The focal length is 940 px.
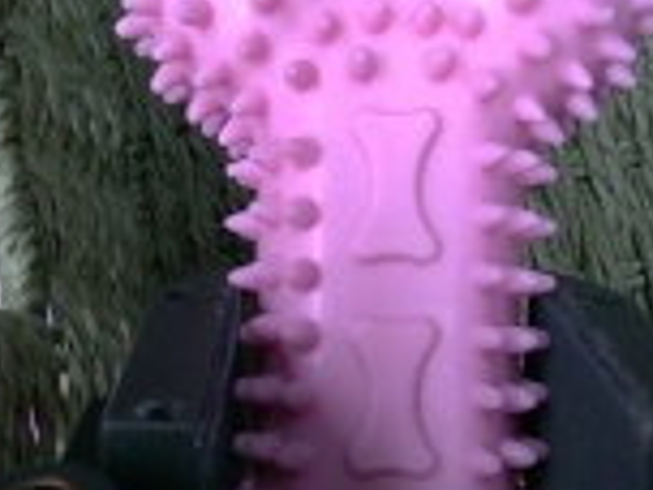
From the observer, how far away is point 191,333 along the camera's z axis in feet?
0.267

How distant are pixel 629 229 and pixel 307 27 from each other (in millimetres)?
128

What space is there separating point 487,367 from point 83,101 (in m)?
0.115

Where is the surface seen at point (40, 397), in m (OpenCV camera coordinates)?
(-0.031, 0.017, 0.100)

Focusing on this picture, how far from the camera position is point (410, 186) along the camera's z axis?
0.255ft

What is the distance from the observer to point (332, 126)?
7.9cm

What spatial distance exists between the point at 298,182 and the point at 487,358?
0.071 feet

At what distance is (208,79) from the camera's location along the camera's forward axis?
0.081 metres

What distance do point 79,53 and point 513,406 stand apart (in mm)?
129

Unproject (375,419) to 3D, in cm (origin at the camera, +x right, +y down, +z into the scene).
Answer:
(0.4, 1.4, 7.7)

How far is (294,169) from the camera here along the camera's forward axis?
80 mm

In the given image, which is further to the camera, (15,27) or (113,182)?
(113,182)

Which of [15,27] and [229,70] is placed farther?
[15,27]

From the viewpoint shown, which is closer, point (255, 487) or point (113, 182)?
point (255, 487)

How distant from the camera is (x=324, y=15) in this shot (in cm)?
7.9

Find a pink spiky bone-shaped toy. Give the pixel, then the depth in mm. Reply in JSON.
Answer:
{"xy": [393, 255], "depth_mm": 78}

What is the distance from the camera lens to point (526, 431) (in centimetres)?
8.5

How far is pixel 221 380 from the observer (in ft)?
0.246
